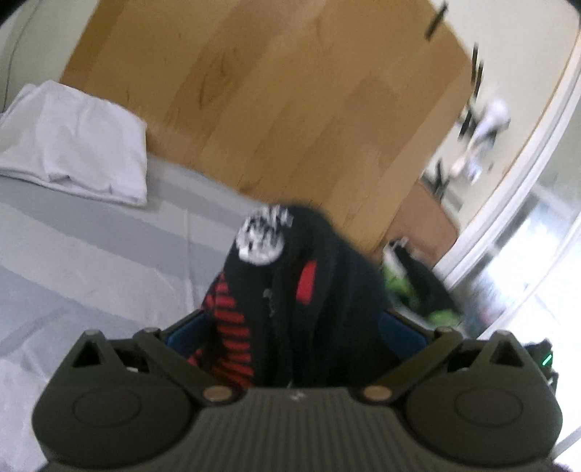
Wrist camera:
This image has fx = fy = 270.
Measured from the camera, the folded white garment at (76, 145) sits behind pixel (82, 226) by 3.5 centimetres.
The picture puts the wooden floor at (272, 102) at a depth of 42.3 centimetres.
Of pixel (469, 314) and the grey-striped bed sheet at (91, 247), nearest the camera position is the grey-striped bed sheet at (91, 247).
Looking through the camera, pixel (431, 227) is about 72.4 centimetres away.
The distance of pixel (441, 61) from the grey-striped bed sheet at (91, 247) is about 69.2 centimetres.
